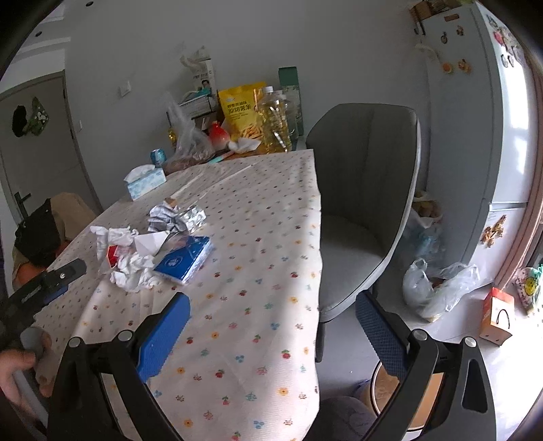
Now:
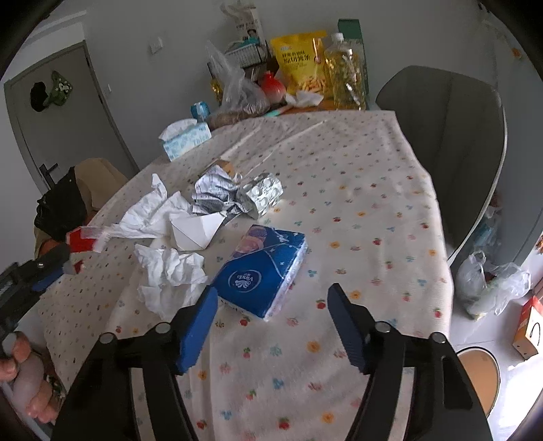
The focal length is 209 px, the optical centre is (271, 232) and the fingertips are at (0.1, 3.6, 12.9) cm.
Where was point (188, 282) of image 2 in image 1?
[143, 265]
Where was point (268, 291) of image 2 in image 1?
[185, 266]
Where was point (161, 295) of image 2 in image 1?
[126, 279]
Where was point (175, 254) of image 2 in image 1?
[136, 253]
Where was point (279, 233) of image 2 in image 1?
[196, 238]
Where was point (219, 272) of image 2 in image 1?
[161, 261]
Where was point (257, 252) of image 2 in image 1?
[182, 247]
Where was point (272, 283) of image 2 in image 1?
[187, 262]
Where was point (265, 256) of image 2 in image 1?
[185, 249]
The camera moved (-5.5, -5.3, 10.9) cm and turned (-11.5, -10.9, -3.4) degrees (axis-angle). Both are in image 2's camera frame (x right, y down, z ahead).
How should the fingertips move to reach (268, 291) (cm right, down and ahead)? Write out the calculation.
Match in image 1: (185, 266)
Lens distortion: small
Corrected for the turn = (185, 266) rotated by (11.5, 10.9, 3.4) degrees = (229, 219)
Disparity in y = 219 - 291 = -72 px
Pixels from centre = 219 - 232 = -13 px
Depth = (focal length · move down - pixels from centre · move ahead) / disparity = (209 · (-5.3) - (-13) · 10.9) / (-72) = (-1107.7 - (-141.7)) / (-72) = -966 / (-72) = 13.4 cm
Right of the camera = (x - centre x) · depth / focal length = (268 - 271) · 13.4 / 209 = -0.2 cm
Down from the camera = (y - centre y) · depth / focal length = (291 - 232) · 13.4 / 209 = 3.8 cm
From the fingertips = (right, down, depth) - fingertips = (-0.2, 3.8, 13.4) - (0.1, 3.6, 12.9) = (-0.3, 0.2, 0.5) cm
Between the fingers? yes
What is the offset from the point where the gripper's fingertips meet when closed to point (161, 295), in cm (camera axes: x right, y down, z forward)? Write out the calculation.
Match in image 1: (126, 279)
Lens distortion: large, but it has little effect on this depth
Corrected for the turn = (126, 279) rotated by (11.5, 10.9, 3.4) degrees = (180, 227)
Disparity in y = 227 - 295 = -68 px
Pixels from centre = 227 - 232 = -5 px
Depth = (focal length · move down - pixels from centre · move ahead) / disparity = (209 · (-5.3) - (-5) · 10.9) / (-68) = (-1107.7 - (-54.5)) / (-68) = -1053.2 / (-68) = 15.5 cm
Right of the camera ≈ -9.4 cm
Down from the camera ≈ 5.5 cm
From the fingertips = (right, down, depth) - fingertips = (-9.4, 5.5, 15.5) - (0.1, 3.6, 12.9) = (-9.5, 1.9, 2.6) cm
Between the fingers? no
